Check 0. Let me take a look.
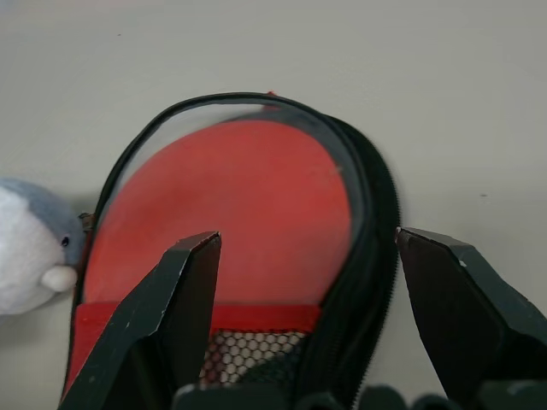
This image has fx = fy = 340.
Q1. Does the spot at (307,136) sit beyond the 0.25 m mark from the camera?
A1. no

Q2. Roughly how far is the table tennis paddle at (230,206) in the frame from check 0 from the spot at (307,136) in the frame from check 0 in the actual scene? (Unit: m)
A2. approximately 0.058 m

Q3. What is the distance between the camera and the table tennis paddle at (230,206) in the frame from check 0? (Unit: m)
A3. approximately 0.174 m

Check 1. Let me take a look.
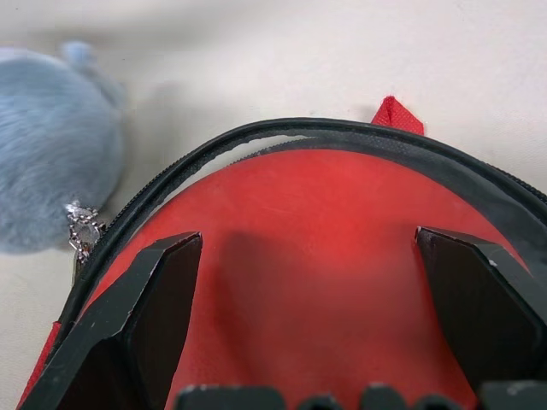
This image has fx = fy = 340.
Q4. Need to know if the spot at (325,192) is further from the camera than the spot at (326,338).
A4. yes

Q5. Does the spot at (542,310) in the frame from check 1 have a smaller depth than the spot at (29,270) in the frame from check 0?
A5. yes

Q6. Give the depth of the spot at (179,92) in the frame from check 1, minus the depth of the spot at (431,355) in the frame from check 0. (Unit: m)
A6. 0.111 m

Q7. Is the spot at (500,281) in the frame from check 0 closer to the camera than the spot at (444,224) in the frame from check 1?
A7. yes

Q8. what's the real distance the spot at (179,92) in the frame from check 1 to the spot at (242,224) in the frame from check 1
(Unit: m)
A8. approximately 0.114 m

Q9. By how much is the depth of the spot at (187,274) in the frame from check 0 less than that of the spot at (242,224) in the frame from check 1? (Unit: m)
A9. 0.042 m

